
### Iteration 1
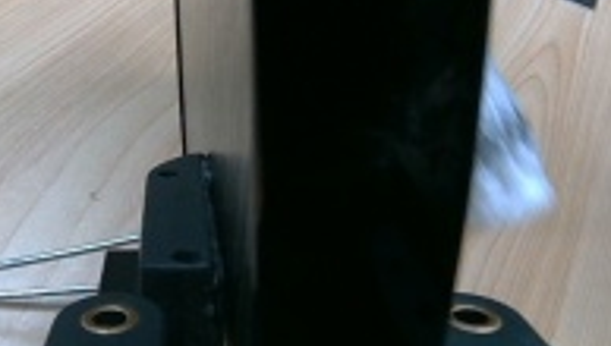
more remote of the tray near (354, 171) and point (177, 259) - point (177, 259)
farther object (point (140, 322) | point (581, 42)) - point (581, 42)

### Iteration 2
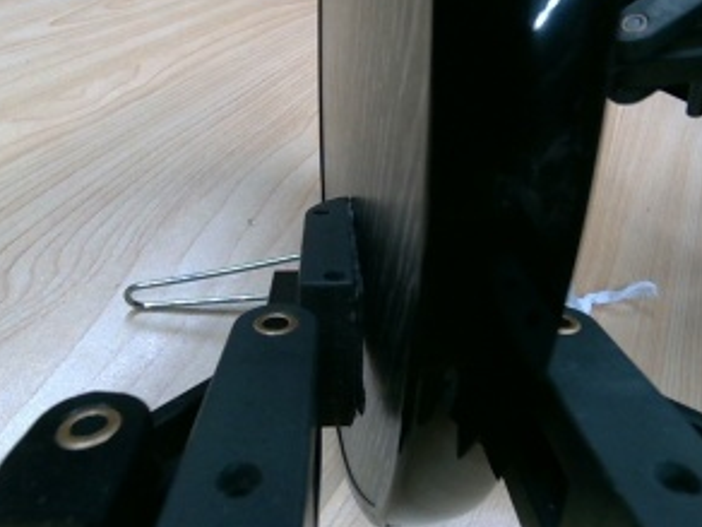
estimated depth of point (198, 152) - 25 cm
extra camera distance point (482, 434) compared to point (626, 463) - 2 cm
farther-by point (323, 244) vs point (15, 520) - 5 cm

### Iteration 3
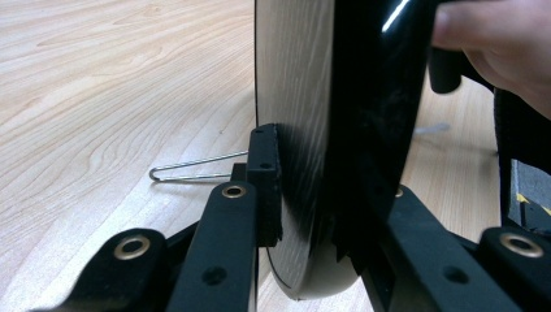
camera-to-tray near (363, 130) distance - 5 cm
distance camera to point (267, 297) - 16 cm
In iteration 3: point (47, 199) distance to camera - 16 cm
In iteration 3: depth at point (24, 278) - 14 cm

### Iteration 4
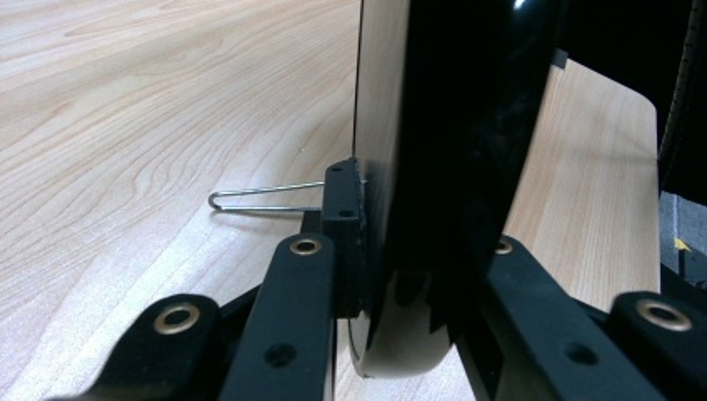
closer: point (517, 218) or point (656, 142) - point (517, 218)
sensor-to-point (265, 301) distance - 6 cm
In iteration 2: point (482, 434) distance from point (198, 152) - 21 cm
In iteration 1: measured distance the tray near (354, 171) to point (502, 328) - 4 cm
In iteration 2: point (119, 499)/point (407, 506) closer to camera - point (119, 499)
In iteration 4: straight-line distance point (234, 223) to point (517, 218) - 18 cm
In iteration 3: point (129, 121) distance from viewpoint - 22 cm
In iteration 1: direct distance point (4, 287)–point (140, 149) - 8 cm
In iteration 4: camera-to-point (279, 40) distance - 30 cm
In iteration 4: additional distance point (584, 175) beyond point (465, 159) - 23 cm
